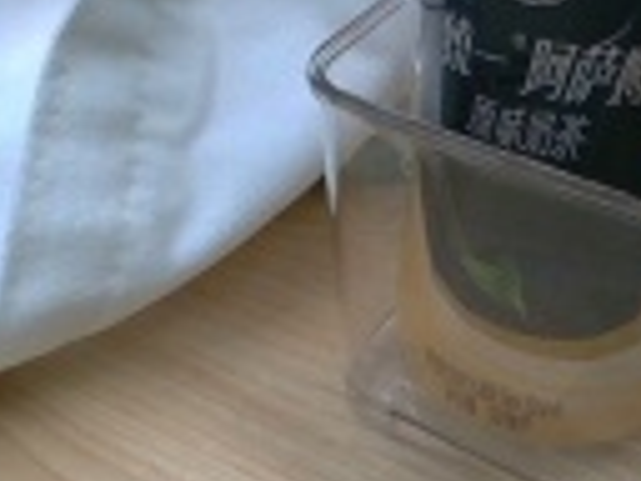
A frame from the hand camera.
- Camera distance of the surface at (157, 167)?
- 22.0cm
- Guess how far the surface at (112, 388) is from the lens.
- 23.3cm
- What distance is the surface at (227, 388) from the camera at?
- 23.1cm
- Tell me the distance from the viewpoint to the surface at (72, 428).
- 22.5cm
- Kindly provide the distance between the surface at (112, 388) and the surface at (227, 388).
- 2.5cm
